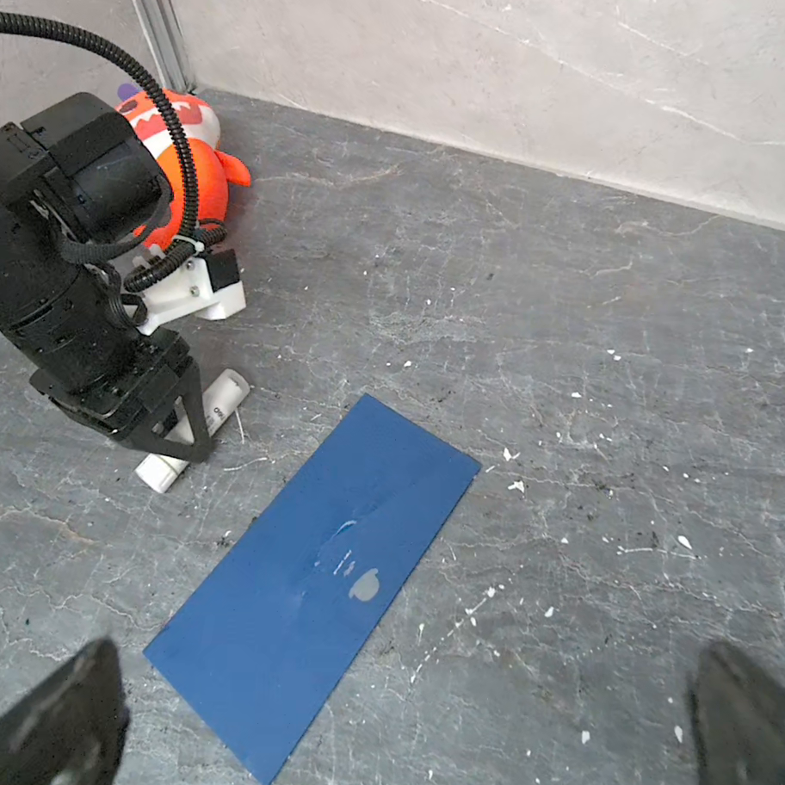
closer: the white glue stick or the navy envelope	The navy envelope.
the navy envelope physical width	0.108 metres.
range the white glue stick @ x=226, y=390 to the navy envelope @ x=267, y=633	0.179 metres.
